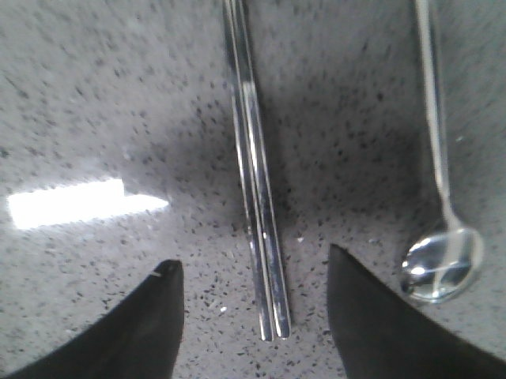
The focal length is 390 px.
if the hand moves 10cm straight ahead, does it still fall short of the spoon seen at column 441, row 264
no
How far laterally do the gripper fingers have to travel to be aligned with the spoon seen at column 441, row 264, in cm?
8.3 to the right
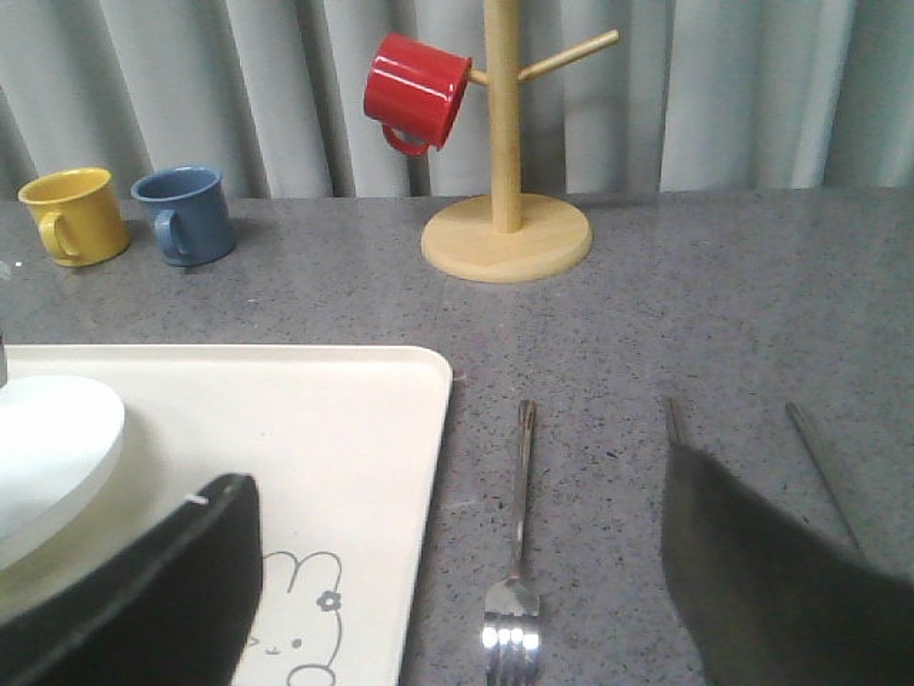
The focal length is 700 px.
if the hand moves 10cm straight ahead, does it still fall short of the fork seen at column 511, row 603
yes
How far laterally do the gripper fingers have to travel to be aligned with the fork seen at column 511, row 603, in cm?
2.3 to the right
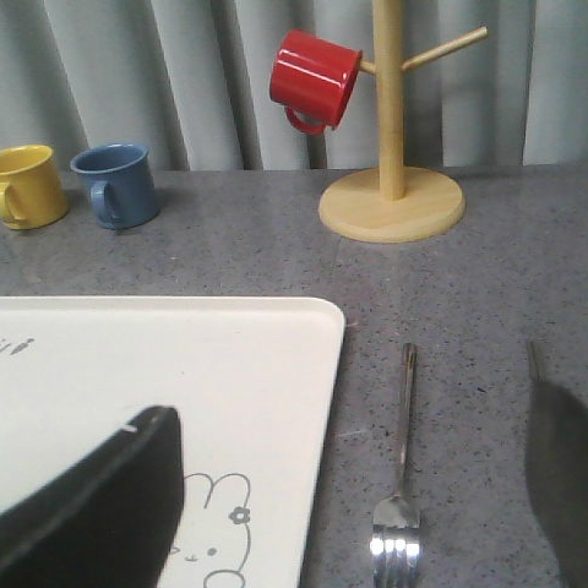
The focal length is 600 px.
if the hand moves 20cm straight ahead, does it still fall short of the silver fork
no
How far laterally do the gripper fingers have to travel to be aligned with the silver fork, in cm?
2.1 to the right
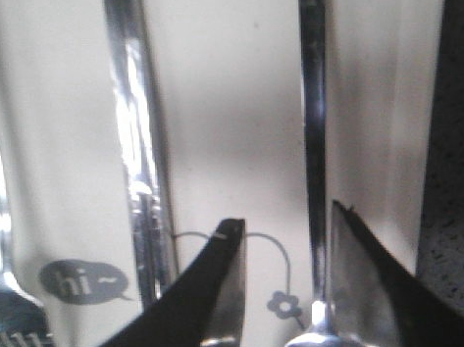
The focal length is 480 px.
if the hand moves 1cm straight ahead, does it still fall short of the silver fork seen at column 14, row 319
yes
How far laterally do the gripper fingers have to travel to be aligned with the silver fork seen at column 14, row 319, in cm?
9.1 to the left
